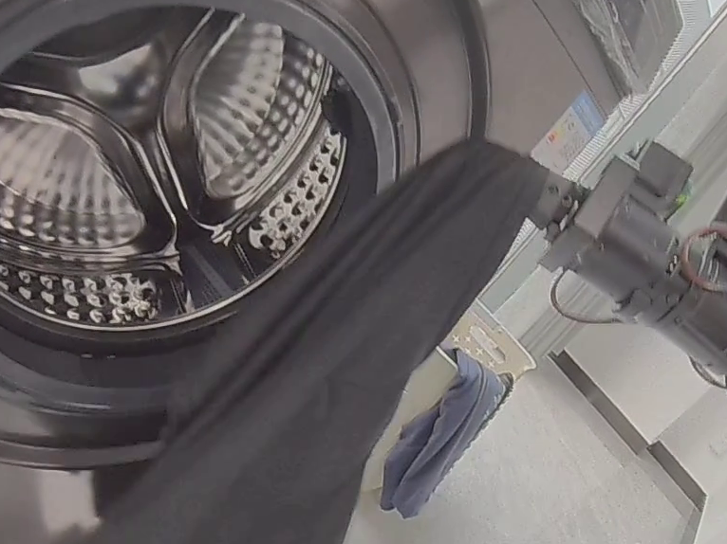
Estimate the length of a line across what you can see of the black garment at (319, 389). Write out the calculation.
Real size ≈ 12.3 cm
Endpoints: (219, 329), (383, 428)
Size in the image = √((383 − 219)² + (428 − 329)²) = 192 px
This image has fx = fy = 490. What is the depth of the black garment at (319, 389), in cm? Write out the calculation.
Depth = focal length × real size / size in the image = 490 × 12.3 / 192 = 31.4 cm
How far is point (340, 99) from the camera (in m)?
0.32
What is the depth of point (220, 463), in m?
0.30
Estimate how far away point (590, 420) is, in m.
2.23
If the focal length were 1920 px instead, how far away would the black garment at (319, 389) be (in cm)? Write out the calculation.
Depth = focal length × real size / size in the image = 1920 × 12.3 / 192 = 123.0 cm
